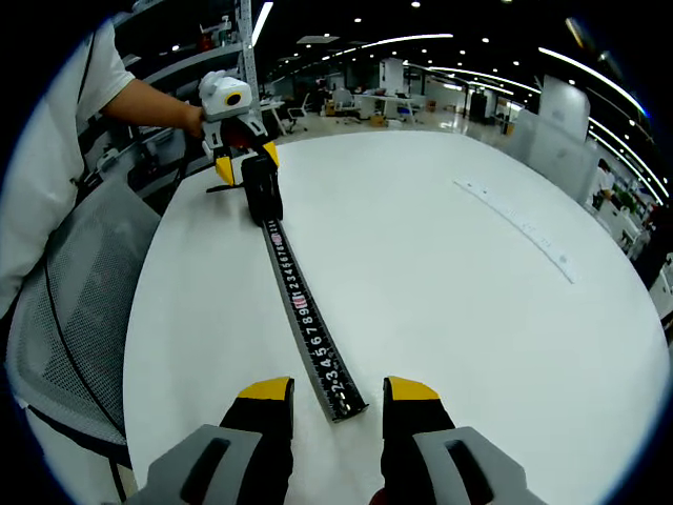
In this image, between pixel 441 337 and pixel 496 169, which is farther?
pixel 496 169

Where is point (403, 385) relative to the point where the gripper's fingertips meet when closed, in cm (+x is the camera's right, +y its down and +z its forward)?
(2.6, -0.7, -3.5)

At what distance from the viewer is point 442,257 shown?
22.3 centimetres

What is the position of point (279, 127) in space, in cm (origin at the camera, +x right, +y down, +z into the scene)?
(-120.4, -277.8, 369.5)

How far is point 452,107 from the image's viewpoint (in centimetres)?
400.8

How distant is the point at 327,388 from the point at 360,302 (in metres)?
0.081

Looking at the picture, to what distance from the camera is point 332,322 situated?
180mm

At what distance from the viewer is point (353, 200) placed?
1.030ft

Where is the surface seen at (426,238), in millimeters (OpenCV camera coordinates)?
(101, -34, 243)

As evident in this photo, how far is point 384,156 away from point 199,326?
0.483m

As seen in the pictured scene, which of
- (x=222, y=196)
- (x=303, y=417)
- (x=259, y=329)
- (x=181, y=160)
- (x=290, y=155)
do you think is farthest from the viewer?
(x=181, y=160)

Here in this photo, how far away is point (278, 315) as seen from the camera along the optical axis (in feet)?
0.614

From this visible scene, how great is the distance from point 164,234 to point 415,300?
1.367 feet

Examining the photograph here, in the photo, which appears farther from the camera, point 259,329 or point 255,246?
point 255,246

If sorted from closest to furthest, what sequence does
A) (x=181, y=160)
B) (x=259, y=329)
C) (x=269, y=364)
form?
(x=269, y=364)
(x=259, y=329)
(x=181, y=160)

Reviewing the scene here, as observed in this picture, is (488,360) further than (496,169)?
No

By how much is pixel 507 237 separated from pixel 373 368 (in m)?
0.254

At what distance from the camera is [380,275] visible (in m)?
0.211

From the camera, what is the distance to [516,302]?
177 mm

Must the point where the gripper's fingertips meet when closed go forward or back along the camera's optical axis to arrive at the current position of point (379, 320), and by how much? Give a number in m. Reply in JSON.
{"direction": "forward", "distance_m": 0.054}

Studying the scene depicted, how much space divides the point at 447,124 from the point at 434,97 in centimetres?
128.5

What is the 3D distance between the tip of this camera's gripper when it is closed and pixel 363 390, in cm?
3.3

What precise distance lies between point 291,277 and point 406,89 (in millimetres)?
6200

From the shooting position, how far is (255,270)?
0.740ft

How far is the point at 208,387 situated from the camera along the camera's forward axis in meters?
0.139

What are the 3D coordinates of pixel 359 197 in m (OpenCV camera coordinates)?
(0.029, -0.104, 0.320)

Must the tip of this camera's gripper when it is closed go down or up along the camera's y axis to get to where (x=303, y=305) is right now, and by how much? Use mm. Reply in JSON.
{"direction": "up", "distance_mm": 29}
